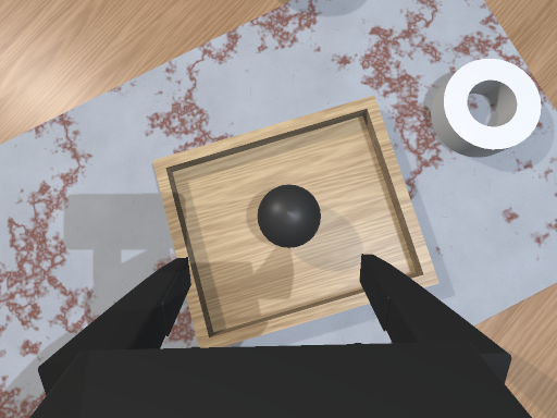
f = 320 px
Prompt: distance camera the spot at pixel x=54, y=166
(in cm) Leave out the unit.
Response: 23.2

Prompt: Is the tray located at x=309, y=274 in excess of 40 cm from the lens?
Response: nope

Prompt: Can you tell how far the ball located at x=288, y=216 is from the camera? (in cm) Leave out the unit.
Response: 17.9

Prompt: The spot at pixel x=373, y=31 — depth? (in cm) Leave out the unit.
Response: 23.6

